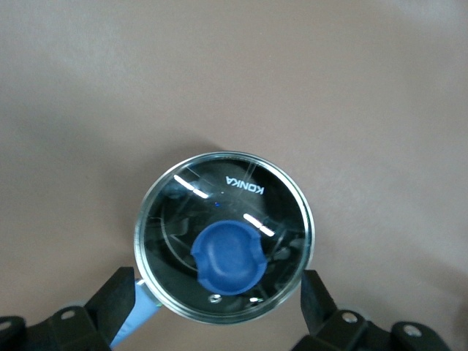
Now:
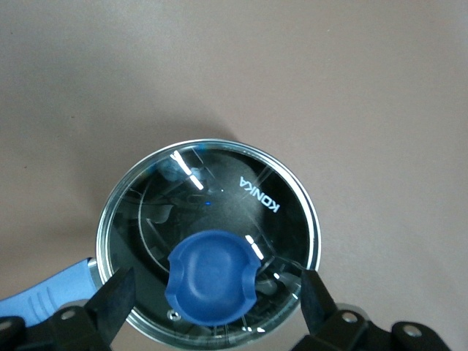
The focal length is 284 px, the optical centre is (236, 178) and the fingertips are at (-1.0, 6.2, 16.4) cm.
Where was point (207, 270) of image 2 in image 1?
[224, 254]
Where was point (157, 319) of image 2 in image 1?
[205, 309]
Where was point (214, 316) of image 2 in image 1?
[240, 284]
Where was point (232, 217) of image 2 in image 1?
[238, 211]
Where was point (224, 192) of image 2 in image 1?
[225, 193]
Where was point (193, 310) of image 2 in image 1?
[224, 286]
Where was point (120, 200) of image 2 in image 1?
[145, 229]
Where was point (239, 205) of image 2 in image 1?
[241, 200]
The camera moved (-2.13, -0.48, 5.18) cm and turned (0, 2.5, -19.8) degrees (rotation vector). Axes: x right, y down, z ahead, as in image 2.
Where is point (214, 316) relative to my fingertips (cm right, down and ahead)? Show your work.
In image 1: (240, 284)
Lens distortion: small
Corrected for the turn = (240, 284) rotated by (0, -2.5, 19.8) degrees = (192, 277)
Disparity in y = 277 - 316 = -39 px
Pixels from centre = 277 - 178 = 99 px
Depth = (focal length * move down - pixels from centre * move ahead) / disparity = (284 * (-0.48) - 99 * 5.18) / (-39) = (-136.32 - 512.82) / (-39) = -649.14 / (-39) = 16.6 cm
Right of the camera = (x - centre x) * depth / focal length = (214 - 236) * 16.6 / 284 = -1.3 cm
Down from the camera = (y - centre y) * depth / focal length = (316 - 178) * 16.6 / 284 = 8.1 cm
Offset = (right, down, depth) - fingertips = (-1.3, 8.1, 16.6) - (-1.0, 6.2, 16.4) = (-0.3, 1.9, 0.2) cm
Between the fingers? no
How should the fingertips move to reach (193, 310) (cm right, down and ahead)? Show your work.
In image 1: (224, 286)
Lens distortion: small
Corrected for the turn = (224, 286) rotated by (0, -2.5, 19.8) degrees = (176, 274)
Disparity in y = 274 - 310 = -36 px
Pixels from centre = 274 - 178 = 96 px
Depth = (focal length * move down - pixels from centre * move ahead) / disparity = (284 * (-0.48) - 96 * 5.18) / (-36) = (-136.32 - 497.28) / (-36) = -633.6 / (-36) = 17.6 cm
Right of the camera = (x - centre x) * depth / focal length = (193 - 236) * 17.6 / 284 = -2.7 cm
Down from the camera = (y - centre y) * depth / focal length = (310 - 178) * 17.6 / 284 = 8.2 cm
Offset = (right, down, depth) - fingertips = (-2.7, 8.2, 17.6) - (-1.0, 6.2, 16.4) = (-1.7, 2.0, 1.2) cm
Between the fingers? no
